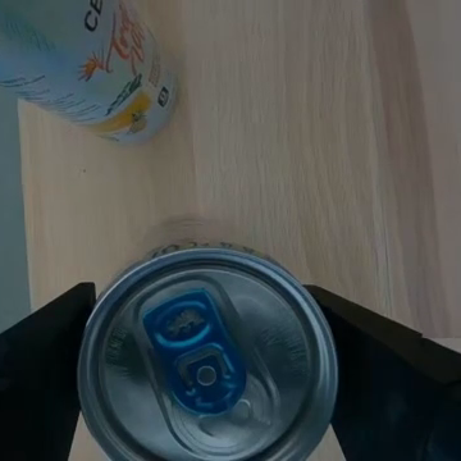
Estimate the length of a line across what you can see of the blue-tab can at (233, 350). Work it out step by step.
True size ≈ 5.1 cm
Edge pixels: (81, 350), (334, 350)
Size in pixels = 334 - 81 = 253 px
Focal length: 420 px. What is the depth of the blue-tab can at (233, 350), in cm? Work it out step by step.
Distance from the camera = focal length · true size / size in pixels = 420 · 5.1 / 253 = 8.5 cm
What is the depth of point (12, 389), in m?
0.057
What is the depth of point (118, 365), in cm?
8.4
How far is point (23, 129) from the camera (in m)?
0.250
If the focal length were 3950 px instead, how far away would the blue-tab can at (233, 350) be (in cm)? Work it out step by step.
Distance from the camera = focal length · true size / size in pixels = 3950 · 5.1 / 253 = 79.6 cm
